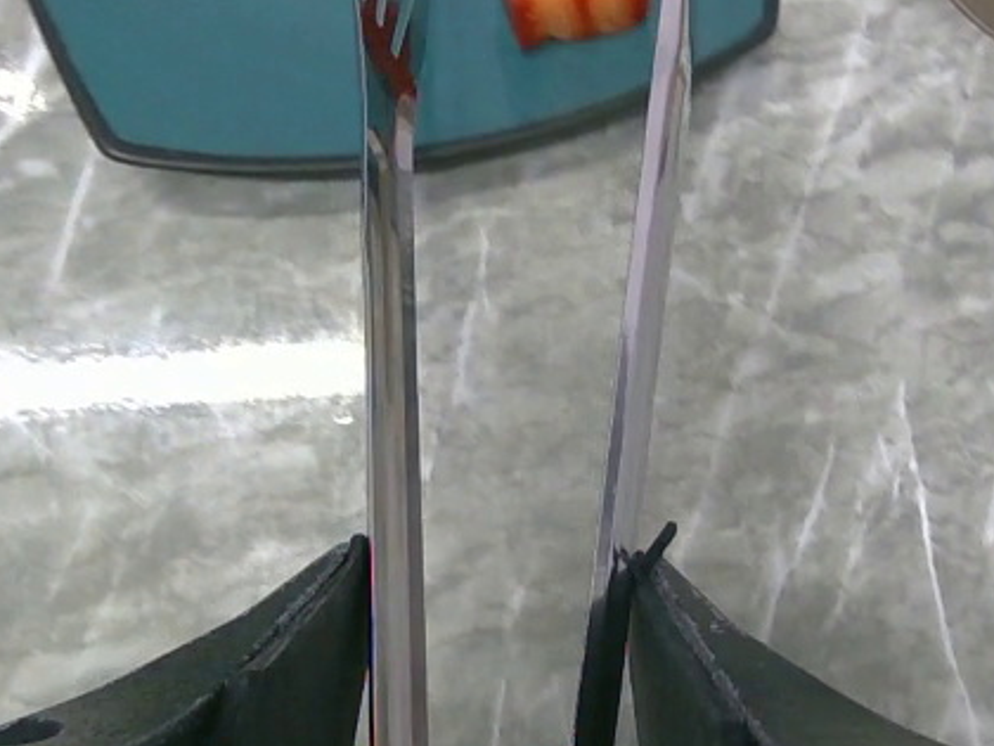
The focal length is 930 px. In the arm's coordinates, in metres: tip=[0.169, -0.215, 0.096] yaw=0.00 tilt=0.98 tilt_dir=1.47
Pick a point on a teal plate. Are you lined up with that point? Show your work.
Teal plate: at (235, 27)
Spot straight below the gripper: (465, 558)
Gap right in the picture ≈ -0.060 m
Gap up in the picture ≈ 0.128 m
Picture right, in the arm's axes = (cos(yaw), sin(yaw)) = (cos(0.00), sin(0.00)) = (1.000, 0.000)
Picture up, in the arm's axes = (-sin(yaw), cos(yaw)) = (0.000, 1.000)
Move = gap right × picture right + gap up × picture up = -0.060 × (1.000, 0.000) + 0.128 × (0.000, 1.000) = (-0.060, 0.128) m
Goal = tip + move = (0.169, -0.215) + (-0.060, 0.128) = (0.109, -0.087) m
Length of the move = √((-0.060)² + 0.128²) = 0.141 m
Lined up (within 0.02 m)? 0.141 ≥ 0.02, so no
